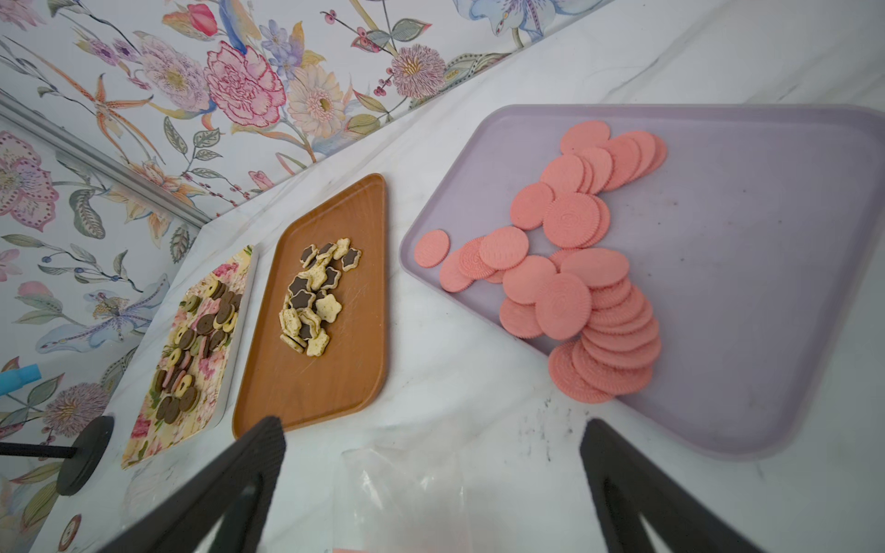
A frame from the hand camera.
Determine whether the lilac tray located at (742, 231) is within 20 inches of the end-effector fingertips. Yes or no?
yes
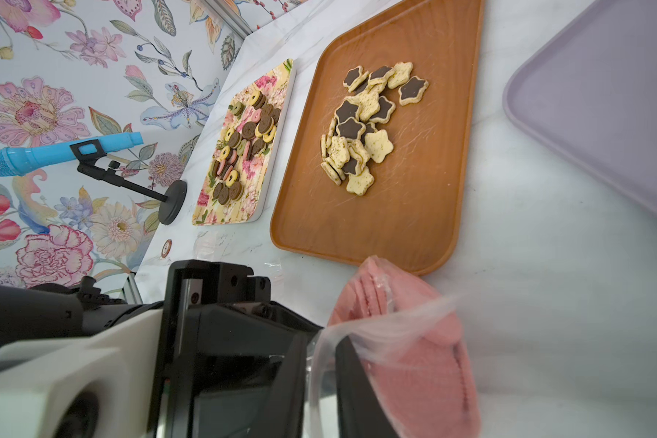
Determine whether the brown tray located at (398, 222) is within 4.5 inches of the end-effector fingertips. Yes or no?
no
